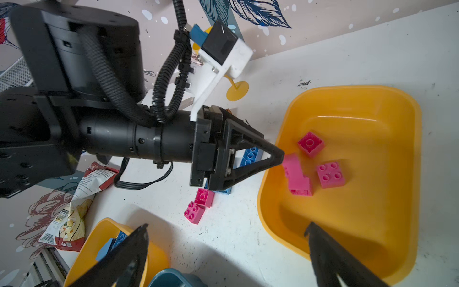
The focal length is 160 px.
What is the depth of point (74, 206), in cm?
49.6
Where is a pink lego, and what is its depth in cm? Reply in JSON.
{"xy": [329, 170], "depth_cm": 25.1}
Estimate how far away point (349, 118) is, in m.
0.29
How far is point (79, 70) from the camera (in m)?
0.11
